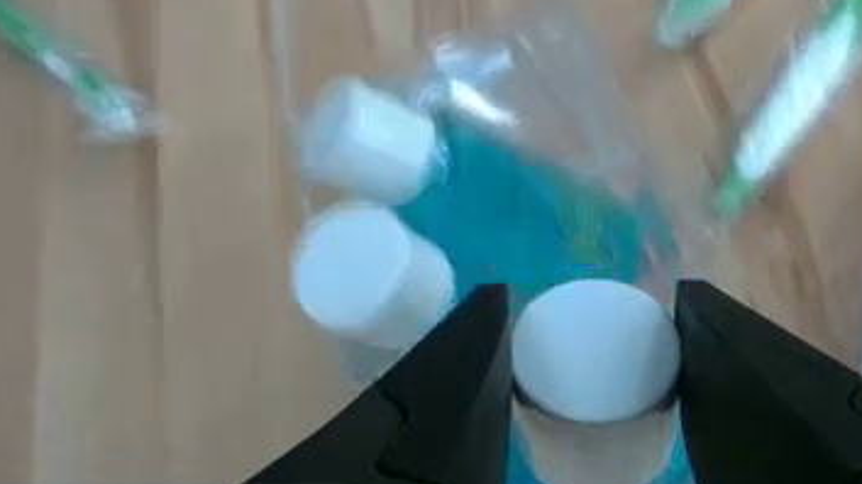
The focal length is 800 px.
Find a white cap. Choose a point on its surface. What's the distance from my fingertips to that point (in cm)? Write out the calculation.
Where the fingertips would meet: pixel (606, 326), depth ~ 10.9 cm
White cap: pixel (369, 143), depth ~ 15.4 cm
Forward = object depth - fingertip depth = 15.4 - 10.9 = 4.5 cm
Right of the fingertips ~ -4.1 cm
Down from the fingertips ~ -2.8 cm
Distance = sqrt(forward**2 + right**2 + down**2) = sqrt(4.5**2 + (-4.1)**2 + (-2.8)**2) = 6.7 cm
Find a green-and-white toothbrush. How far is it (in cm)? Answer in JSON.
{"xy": [113, 108], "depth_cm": 28.7}
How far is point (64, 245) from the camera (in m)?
0.275
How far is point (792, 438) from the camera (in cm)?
7.1
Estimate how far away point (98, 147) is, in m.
0.291
